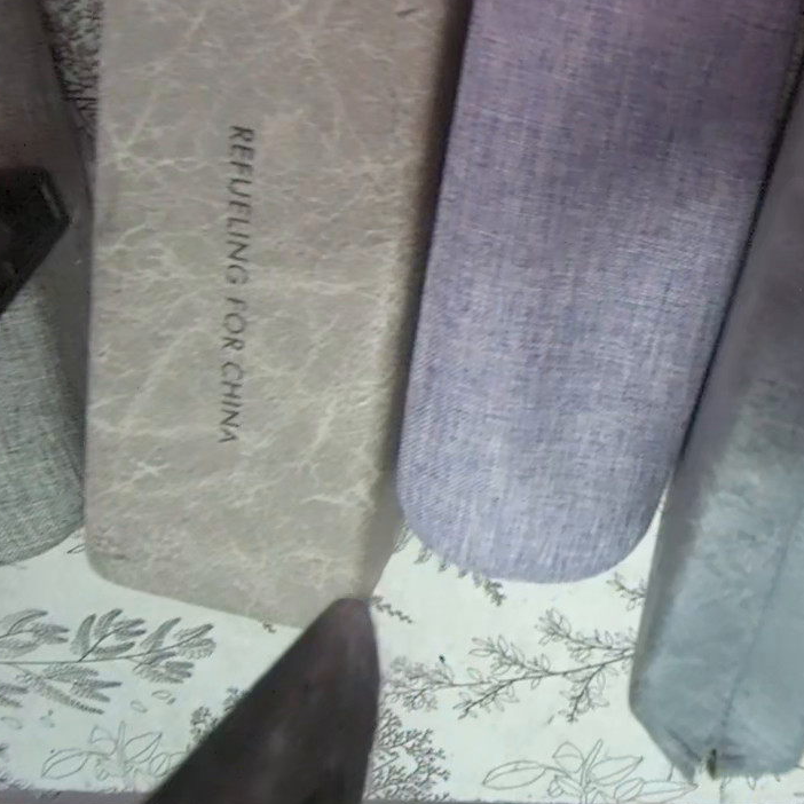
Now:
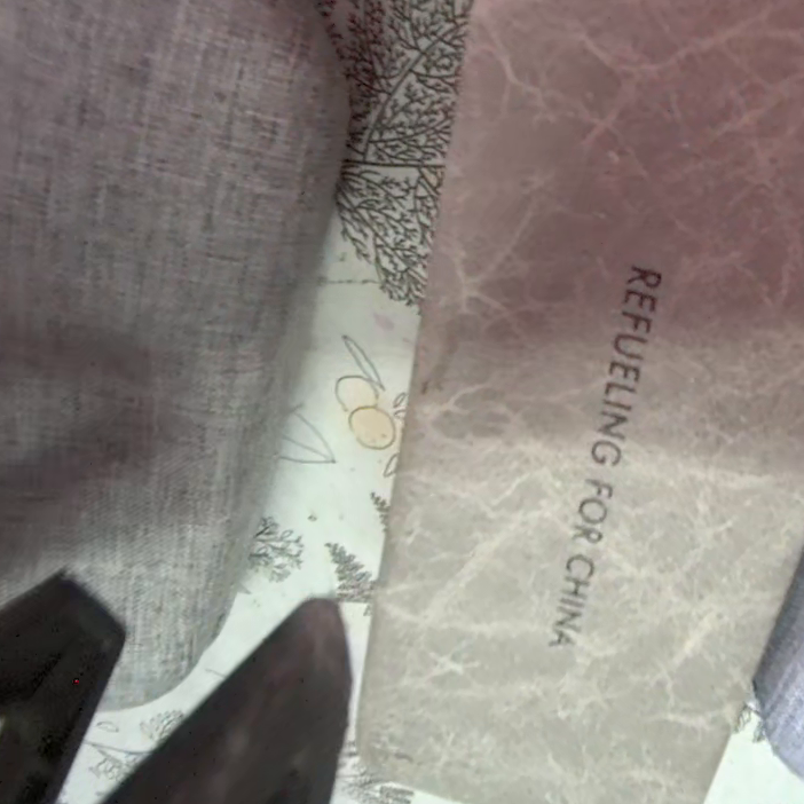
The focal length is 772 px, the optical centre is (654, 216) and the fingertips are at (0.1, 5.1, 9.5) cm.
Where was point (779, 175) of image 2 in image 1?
[319, 51]
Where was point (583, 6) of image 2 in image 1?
out of view
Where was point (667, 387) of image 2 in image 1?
[270, 218]
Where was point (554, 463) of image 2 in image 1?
[200, 286]
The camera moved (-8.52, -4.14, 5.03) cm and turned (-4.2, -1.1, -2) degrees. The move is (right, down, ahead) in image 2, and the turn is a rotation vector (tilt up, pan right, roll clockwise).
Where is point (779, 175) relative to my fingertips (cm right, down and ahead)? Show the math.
In image 1: (319, 51)
Lens distortion: small
Without the rotation = (319, 51) rotated by (4.2, 1.1, 2) degrees = (337, -19)
Disparity in x = 337 − 779 = -442 px
Pixels from centre = 337 − 654 = -317 px
Depth = (focal length × move right − pixels from centre × move ahead) / disparity = (772 × (-8.52) − (-317) × 5.03) / (-442) = (-6577.44 − (-1594.51)) / (-442) = -4982.93 / (-442) = 11.3 cm
Right of the camera = (x − centre x) × depth / focal length = (779 − 654) × 11.3 / 772 = 1.8 cm
Down from the camera = (y − centre y) × depth / focal length = (175 − 216) × 11.3 / 772 = -0.6 cm
Offset = (right, down, depth) − fingertips = (1.8, -0.6, 11.3) − (0.1, 5.1, 9.5) = (1.7, -5.7, 1.8) cm
Between the fingers? no
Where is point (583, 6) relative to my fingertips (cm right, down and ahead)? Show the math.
In image 1: out of view, so can't triangulate
Depth ≈ 10.7 cm
Right of the camera ≈ -1.0 cm
Down from the camera ≈ -2.7 cm
Offset = (right, down, depth) − fingertips = (-1.0, -2.7, 10.7) − (0.1, 5.1, 9.5) = (-1.1, -7.8, 1.2) cm
Between the fingers? no
